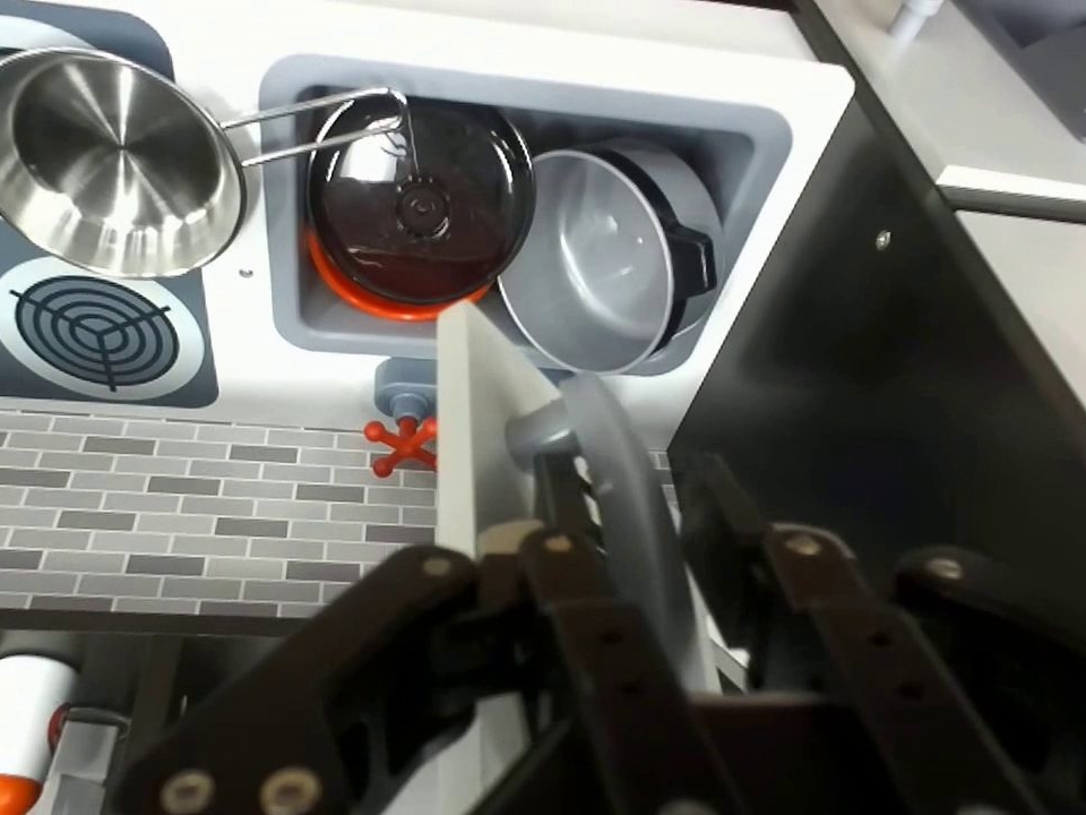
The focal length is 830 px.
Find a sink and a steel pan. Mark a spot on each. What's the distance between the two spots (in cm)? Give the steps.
Sink: at (758, 148), depth ~ 40.7 cm
Steel pan: at (103, 165), depth ~ 39.6 cm
Offset across the image ~ 31.6 cm
Depth offset = 40.7 - 39.6 = 1.1 cm
Distance = sqrt(offset across the image**2 + depth offset**2) = sqrt(31.6**2 + 1.1**2) = 31.6 cm
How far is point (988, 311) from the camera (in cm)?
29.9
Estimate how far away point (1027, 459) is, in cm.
27.6
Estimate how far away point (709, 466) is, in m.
0.158
